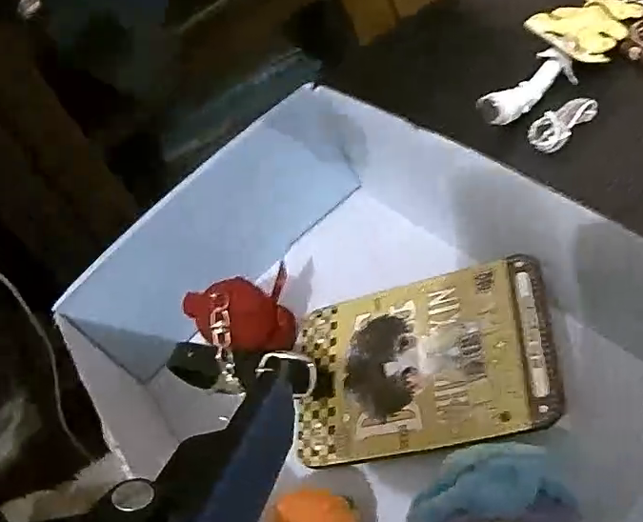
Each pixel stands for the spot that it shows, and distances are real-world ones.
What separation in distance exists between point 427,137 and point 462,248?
0.192 ft

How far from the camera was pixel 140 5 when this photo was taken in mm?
117

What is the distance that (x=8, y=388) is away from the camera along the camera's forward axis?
621 mm

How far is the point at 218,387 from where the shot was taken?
23.9 cm

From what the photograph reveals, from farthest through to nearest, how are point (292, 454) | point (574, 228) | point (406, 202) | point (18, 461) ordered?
point (18, 461), point (406, 202), point (292, 454), point (574, 228)

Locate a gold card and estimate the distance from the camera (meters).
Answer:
[442,365], 0.205 meters

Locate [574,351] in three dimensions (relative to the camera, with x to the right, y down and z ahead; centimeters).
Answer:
(9.4, 3.5, 20.5)

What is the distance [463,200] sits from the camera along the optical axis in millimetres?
221

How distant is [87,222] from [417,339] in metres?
0.365

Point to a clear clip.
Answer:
(561,122)

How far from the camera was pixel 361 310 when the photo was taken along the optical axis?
0.763 feet

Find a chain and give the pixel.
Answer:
(224, 335)

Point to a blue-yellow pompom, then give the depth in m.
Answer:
(494, 512), 0.144 m

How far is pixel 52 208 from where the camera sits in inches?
18.11

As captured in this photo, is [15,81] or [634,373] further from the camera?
[15,81]

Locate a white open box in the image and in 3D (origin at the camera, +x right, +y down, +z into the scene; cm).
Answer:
(432, 222), at (4.9, -1.7, 25.7)

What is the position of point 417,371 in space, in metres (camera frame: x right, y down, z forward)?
(0.034, 0.040, 0.207)

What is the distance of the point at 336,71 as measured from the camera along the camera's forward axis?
403 mm

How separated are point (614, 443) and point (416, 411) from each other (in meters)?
0.071

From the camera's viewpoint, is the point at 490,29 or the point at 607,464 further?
the point at 490,29

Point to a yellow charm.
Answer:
[590, 27]

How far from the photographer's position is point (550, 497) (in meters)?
0.143

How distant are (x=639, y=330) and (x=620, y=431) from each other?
0.037m
